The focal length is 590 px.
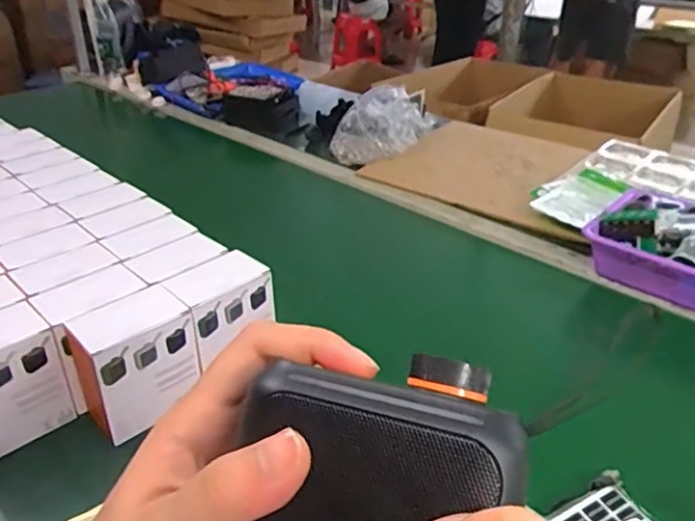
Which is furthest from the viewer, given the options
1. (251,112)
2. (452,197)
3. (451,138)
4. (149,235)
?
(251,112)

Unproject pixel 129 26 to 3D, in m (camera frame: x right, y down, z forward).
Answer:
(-0.683, -0.735, 1.857)

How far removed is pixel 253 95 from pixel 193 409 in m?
1.27

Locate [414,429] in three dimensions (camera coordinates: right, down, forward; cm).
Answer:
(1.9, 4.7, 16.6)

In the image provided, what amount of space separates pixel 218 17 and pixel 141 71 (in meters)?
0.58

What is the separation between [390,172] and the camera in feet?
3.76

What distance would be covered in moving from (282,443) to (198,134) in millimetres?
1486

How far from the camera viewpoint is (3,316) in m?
0.55

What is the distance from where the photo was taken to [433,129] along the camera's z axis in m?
1.28

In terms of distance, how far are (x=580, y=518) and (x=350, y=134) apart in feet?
3.03

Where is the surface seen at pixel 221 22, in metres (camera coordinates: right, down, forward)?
(-0.466, -0.881, 2.192)

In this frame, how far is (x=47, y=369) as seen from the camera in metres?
0.55

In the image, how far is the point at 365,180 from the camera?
1.16 meters

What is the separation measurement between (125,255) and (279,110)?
0.83 metres

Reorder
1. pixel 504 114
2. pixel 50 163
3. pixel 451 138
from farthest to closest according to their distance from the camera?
1. pixel 504 114
2. pixel 451 138
3. pixel 50 163

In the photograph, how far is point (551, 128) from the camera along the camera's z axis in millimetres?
1802

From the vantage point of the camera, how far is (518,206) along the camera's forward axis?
102.5cm

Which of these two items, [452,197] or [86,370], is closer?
[86,370]

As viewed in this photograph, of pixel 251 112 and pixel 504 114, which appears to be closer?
pixel 251 112

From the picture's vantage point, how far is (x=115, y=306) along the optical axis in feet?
1.89

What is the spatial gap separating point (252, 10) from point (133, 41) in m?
0.52

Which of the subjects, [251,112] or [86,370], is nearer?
[86,370]

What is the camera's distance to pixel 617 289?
0.83 m
